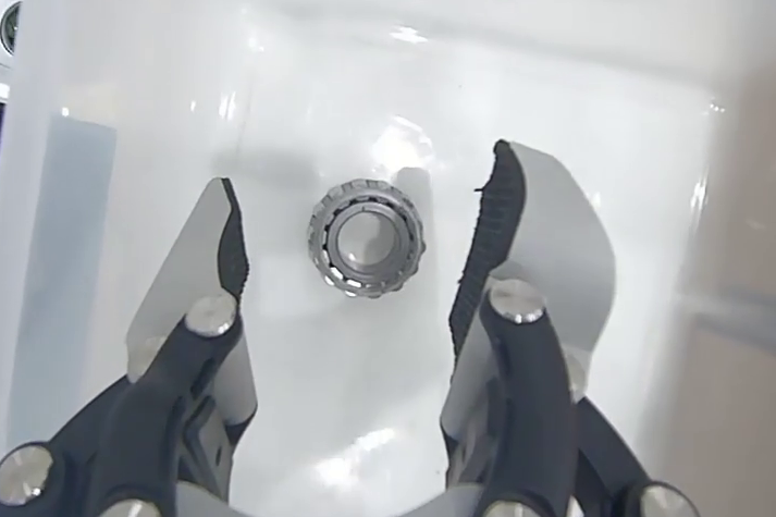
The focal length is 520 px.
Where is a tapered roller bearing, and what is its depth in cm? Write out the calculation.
Pixel: (367, 247)
Edge pixels: (366, 180), (366, 297)
Size in pixels = 297 − 180 = 117 px
Physical size ≈ 3.7 cm
Depth = focal length × physical size ÷ size in pixels = 520 × 3.7 ÷ 117 = 16.4 cm
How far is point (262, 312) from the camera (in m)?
0.177
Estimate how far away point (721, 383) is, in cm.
16.0
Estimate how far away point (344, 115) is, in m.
0.175
